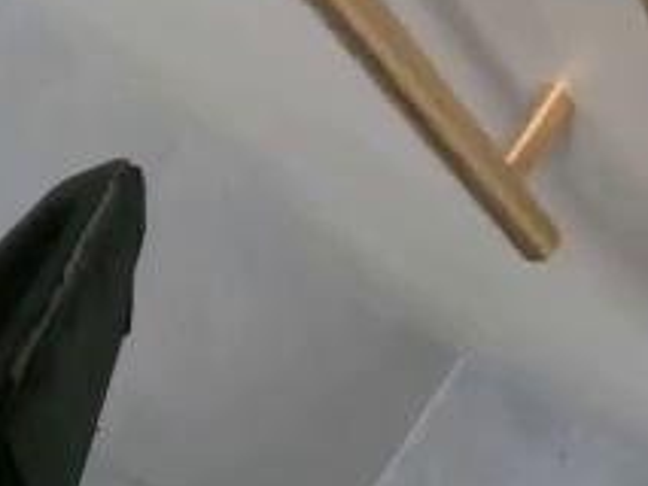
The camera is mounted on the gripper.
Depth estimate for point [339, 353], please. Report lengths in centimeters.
76.4 cm.
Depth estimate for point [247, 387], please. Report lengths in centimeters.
72.4 cm.
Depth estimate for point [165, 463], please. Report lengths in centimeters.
70.8 cm.
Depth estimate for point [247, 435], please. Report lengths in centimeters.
74.1 cm.
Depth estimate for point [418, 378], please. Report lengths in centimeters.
82.3 cm.
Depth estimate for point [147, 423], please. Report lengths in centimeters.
68.6 cm.
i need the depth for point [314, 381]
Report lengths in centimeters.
75.9 cm.
